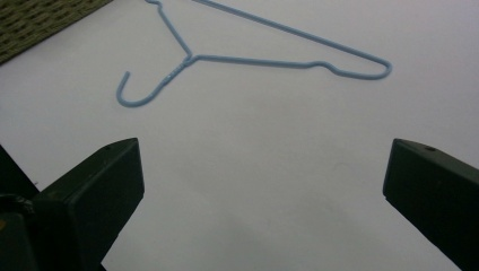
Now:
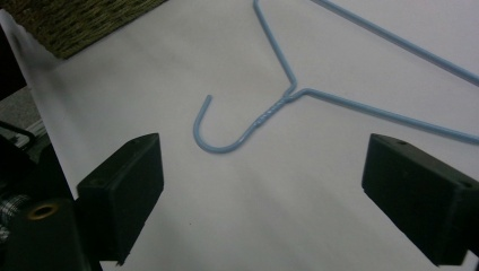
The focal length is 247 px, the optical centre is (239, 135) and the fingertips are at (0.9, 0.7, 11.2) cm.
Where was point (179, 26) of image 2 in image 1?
[98, 31]
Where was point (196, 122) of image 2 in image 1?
[118, 90]
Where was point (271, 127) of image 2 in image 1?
[175, 83]
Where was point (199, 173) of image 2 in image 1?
[121, 121]
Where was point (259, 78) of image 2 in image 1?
[164, 54]
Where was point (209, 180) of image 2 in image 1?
[129, 124]
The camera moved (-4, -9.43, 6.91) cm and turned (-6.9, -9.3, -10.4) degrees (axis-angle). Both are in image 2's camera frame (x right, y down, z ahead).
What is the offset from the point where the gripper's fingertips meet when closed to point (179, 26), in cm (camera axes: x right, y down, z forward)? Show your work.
In image 1: (98, 31)
Lens distortion: small
Without the rotation = (98, 31) rotated by (6.9, 9.3, 10.4) degrees = (163, -18)
Shift in y = -18 − 26 = -44 px
Pixels from centre = -18 − 135 = -153 px
Depth = (focal length × move down − pixels from centre × move ahead) / shift = (247 × (-9.43) − (-153) × 6.91) / (-44) = (-2329.21 − (-1057.23)) / (-44) = -1271.98 / (-44) = 28.9 cm
Right of the camera = (x − centre x) × depth / focal length = (179 − 239) × 28.9 / 247 = -7.0 cm
Down from the camera = (y − centre y) × depth / focal length = (26 − 135) × 28.9 / 247 = -12.8 cm
From the fingertips = (right, down, depth) − fingertips = (-7.0, -12.8, 28.9) − (0.9, 0.7, 11.2) = (-7.9, -13.5, 17.7) cm
Between the fingers? no
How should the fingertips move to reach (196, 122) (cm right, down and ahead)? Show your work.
In image 1: (118, 90)
Lens distortion: small
Without the rotation = (118, 90) rotated by (6.9, 9.3, 10.4) degrees = (173, 45)
Shift in y = 45 − 122 = -77 px
Pixels from centre = 45 − 135 = -90 px
Depth = (focal length × move down − pixels from centre × move ahead) / shift = (247 × (-9.43) − (-90) × 6.91) / (-77) = (-2329.21 − (-621.9)) / (-77) = -1707.31 / (-77) = 22.2 cm
Right of the camera = (x − centre x) × depth / focal length = (196 − 239) × 22.2 / 247 = -3.9 cm
Down from the camera = (y − centre y) × depth / focal length = (122 − 135) × 22.2 / 247 = -1.2 cm
From the fingertips = (right, down, depth) − fingertips = (-3.9, -1.2, 22.2) − (0.9, 0.7, 11.2) = (-4.8, -1.9, 11.0) cm
Between the fingers? no
